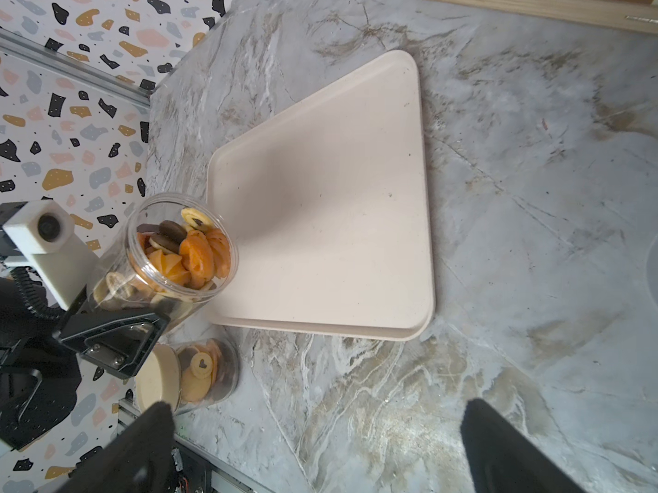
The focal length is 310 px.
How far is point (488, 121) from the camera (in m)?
0.259
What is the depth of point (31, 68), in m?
0.682
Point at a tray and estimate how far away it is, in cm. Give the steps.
Position in the image: (317, 184)
Opposite edges: (319, 333), (323, 88)
Apparent size = sqrt((323 - 319)^2 + (333 - 88)^2) = 245 px
Actual size: about 27.1 cm
Depth = focal length * actual size / apparent size = 310 * 27.1 / 245 = 34.3 cm
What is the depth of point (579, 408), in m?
0.205
